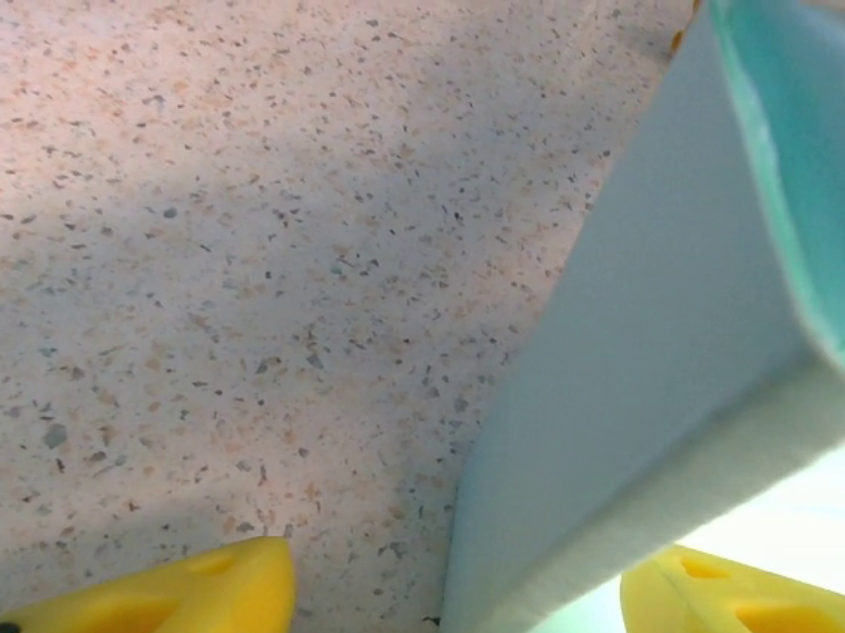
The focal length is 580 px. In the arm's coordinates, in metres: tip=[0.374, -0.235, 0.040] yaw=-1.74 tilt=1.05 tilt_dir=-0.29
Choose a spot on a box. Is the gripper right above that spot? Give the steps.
Box: pixel (643, 373)
Spot straight below the gripper: (456, 569)
Offset right in the picture ≈ 0.006 m
Offset up in the picture ≈ 0.007 m
Picture right, in the arm's axes = (cos(yaw), sin(yaw)) = (cos(-1.74), sin(-1.74)) = (-0.168, -0.986)
Picture up, in the arm's axes = (-sin(yaw), cos(yaw)) = (0.986, -0.168)
Move = offset right × picture right + offset up × picture up = 0.006 × (-0.168, -0.986) + 0.007 × (0.986, -0.168) = (0.006, -0.007) m
Target = tip + move = (0.374, -0.235) + (0.006, -0.007) = (0.380, -0.242) m
Length of the move = √(0.006² + (-0.007)²) = 0.009 m
Lined up (within 0.02 m)? 0.009 < 0.02, so yes
